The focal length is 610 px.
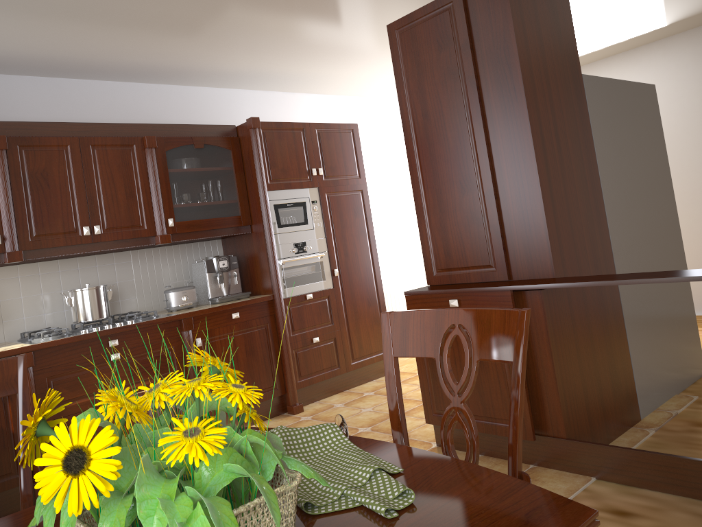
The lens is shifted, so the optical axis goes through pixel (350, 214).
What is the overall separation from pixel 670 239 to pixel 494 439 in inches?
65.1

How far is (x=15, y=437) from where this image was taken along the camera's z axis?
3052 millimetres

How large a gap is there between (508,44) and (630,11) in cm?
229

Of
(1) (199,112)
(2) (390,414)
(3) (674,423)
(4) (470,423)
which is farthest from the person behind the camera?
(1) (199,112)

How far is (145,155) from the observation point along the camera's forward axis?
3824 mm

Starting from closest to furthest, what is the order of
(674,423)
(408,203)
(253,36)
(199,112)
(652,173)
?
(674,423) → (652,173) → (253,36) → (199,112) → (408,203)

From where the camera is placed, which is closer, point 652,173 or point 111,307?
point 652,173

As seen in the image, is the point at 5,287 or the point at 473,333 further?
the point at 5,287

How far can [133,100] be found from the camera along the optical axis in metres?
4.30

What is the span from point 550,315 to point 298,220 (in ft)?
7.35

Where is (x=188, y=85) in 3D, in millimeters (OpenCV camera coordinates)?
(-1234, -981, 4592)

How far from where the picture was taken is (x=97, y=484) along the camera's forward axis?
54 cm

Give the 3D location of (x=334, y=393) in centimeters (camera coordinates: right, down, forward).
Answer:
(-12, 130, 443)

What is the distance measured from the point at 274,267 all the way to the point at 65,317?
53.0 inches

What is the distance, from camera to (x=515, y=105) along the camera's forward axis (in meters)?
2.72

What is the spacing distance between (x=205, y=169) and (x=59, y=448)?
365cm

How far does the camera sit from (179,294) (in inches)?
156

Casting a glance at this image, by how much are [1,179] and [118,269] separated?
105cm

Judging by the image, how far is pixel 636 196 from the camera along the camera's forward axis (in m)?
3.30

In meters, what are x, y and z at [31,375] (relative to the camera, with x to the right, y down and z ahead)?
(-1.64, 0.83, 3.11)

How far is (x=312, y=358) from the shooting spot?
14.2 feet

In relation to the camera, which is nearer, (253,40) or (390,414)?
(390,414)

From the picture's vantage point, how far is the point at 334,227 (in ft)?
15.1
